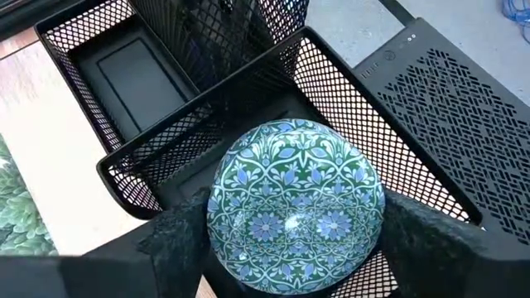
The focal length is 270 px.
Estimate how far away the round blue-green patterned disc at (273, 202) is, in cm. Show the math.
Real size ≈ 6.0 cm
Edges: (213, 187), (380, 229)
Apparent size = √((380 − 213)² + (229 − 187)²) = 172 px
Distance from the camera = focal length × real size / apparent size = 270 × 6.0 / 172 = 9.4 cm
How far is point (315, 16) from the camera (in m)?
1.22
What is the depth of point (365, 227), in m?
0.09
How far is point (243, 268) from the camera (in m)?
0.09
